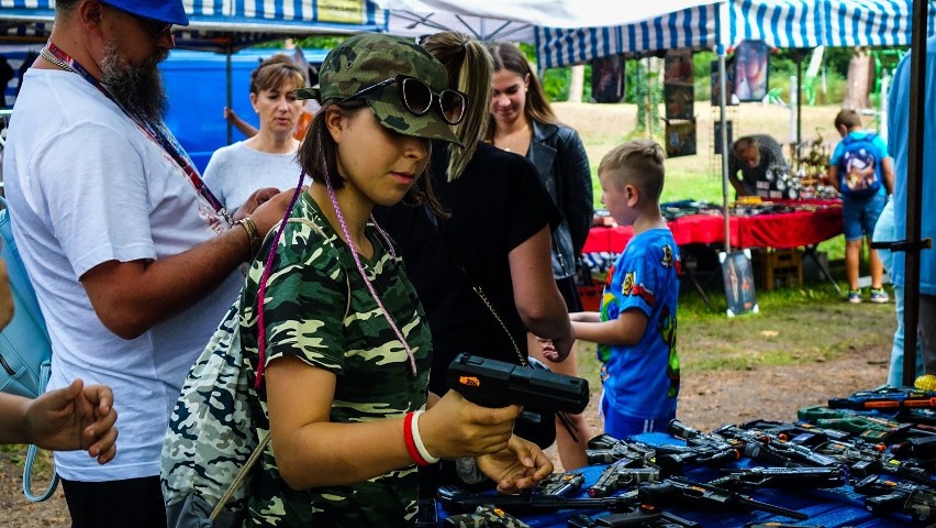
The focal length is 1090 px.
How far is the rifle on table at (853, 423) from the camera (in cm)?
341.0
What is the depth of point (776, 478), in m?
2.775
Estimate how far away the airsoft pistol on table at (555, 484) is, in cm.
274.7
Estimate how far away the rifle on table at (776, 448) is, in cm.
301.6
